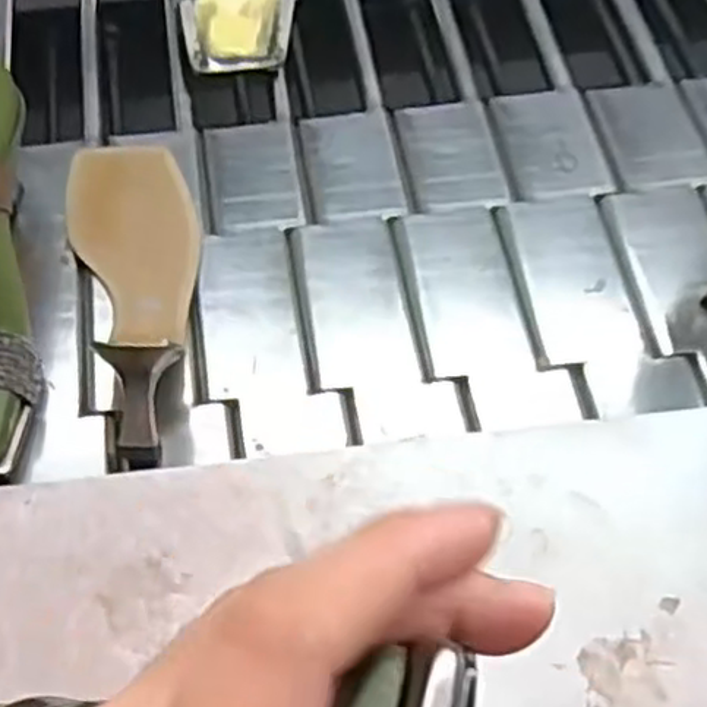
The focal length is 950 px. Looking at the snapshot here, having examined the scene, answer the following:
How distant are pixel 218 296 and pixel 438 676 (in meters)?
0.441

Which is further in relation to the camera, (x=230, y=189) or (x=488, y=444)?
(x=230, y=189)

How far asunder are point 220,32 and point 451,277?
0.791ft

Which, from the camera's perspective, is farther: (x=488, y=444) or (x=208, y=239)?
(x=208, y=239)

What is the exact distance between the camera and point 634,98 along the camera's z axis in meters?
0.699

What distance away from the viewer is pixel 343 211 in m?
0.623

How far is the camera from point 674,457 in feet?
1.495

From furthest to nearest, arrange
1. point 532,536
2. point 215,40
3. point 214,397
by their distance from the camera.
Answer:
point 215,40 > point 214,397 > point 532,536

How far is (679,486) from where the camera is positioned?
44.5 cm

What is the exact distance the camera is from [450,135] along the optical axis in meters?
0.672

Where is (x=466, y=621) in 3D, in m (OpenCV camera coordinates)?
(0.021, 0.049, 0.175)

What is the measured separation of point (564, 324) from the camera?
1.897ft

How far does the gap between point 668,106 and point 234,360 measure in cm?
34.1

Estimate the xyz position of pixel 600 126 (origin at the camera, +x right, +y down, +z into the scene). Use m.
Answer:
(0.152, -0.138, 0.676)

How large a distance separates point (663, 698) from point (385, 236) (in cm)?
32.3

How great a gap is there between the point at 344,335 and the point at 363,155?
0.484ft

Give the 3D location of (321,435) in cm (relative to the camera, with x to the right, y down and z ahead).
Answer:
(-1.8, 4.5, 51.7)

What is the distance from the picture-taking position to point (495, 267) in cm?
60.0

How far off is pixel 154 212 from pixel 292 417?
167 millimetres

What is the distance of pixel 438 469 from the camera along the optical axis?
44.7cm

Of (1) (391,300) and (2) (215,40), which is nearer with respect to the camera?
(1) (391,300)

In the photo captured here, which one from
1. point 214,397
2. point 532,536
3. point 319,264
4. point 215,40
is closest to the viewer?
point 532,536

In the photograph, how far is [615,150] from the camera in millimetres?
661
